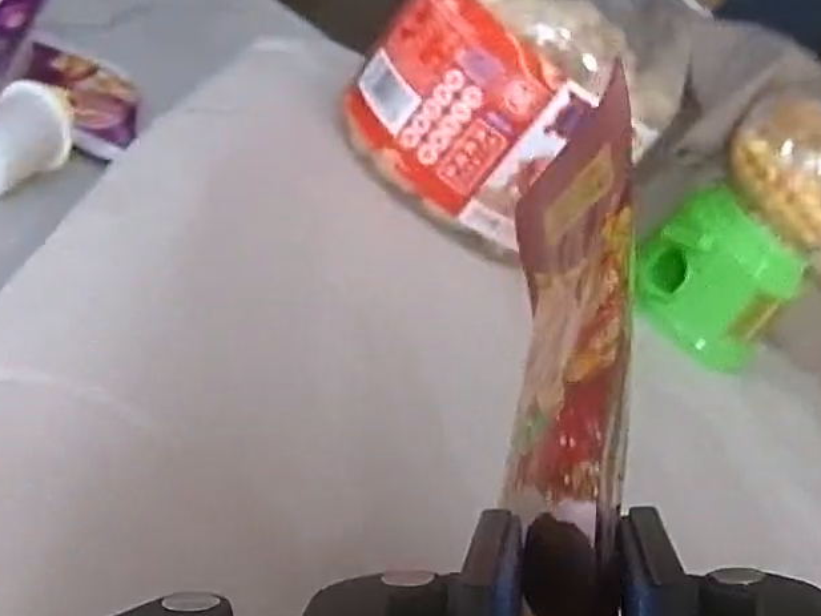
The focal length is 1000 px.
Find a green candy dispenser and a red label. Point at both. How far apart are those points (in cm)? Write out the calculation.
Green candy dispenser: pixel (811, 174), depth: about 45.4 cm
Red label: pixel (457, 96), depth: about 36.9 cm
Gap in the image plane: about 15.7 cm
Depth gap = 45.4 - 36.9 = 8.5 cm
Distance = sqrt(gap in the image plane^2 + depth gap^2) = sqrt(15.7^2 + 8.5^2) = 17.9 cm
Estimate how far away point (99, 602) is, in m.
0.157
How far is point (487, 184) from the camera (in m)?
0.380
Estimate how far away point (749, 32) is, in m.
1.637
